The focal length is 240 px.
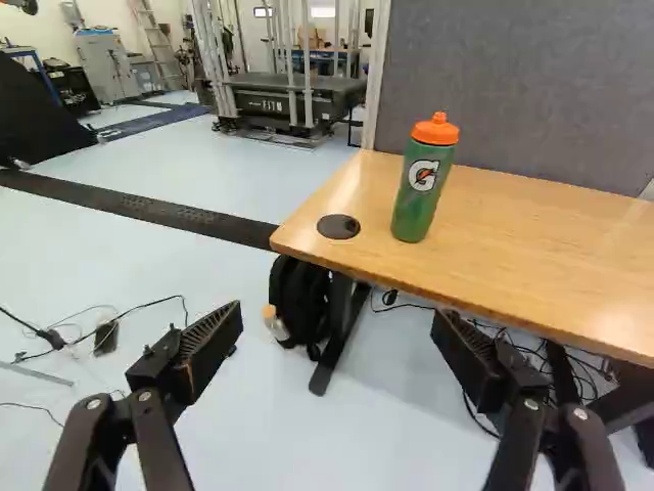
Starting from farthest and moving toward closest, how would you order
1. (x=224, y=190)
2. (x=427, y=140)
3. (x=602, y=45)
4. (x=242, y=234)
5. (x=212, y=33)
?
(x=212, y=33) > (x=224, y=190) > (x=242, y=234) > (x=602, y=45) > (x=427, y=140)

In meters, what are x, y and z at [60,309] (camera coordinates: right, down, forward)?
(-1.369, 0.267, 1.174)

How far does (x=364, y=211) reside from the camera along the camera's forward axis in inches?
22.73

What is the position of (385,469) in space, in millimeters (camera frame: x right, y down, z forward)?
(165, 698, 784)

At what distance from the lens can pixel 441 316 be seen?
169 mm

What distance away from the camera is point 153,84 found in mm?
5013

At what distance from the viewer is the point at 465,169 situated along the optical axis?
2.573 ft

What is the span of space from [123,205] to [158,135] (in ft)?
6.30

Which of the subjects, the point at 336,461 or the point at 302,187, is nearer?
the point at 336,461

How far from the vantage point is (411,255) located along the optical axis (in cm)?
45.8

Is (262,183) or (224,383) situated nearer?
(224,383)

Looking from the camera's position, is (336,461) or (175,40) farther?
(175,40)

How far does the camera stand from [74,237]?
5.203 feet

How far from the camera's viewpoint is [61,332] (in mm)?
1079

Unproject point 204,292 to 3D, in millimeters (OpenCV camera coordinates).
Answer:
(-691, 192, 1283)

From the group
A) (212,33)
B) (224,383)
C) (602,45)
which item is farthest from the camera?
(212,33)

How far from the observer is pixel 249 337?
1108mm

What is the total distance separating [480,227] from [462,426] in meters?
0.79

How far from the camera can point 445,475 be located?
0.78 metres

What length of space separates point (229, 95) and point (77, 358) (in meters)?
2.84

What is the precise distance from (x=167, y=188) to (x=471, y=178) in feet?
7.73

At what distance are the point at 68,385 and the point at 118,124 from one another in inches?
167.82

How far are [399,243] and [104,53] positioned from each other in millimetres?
5920
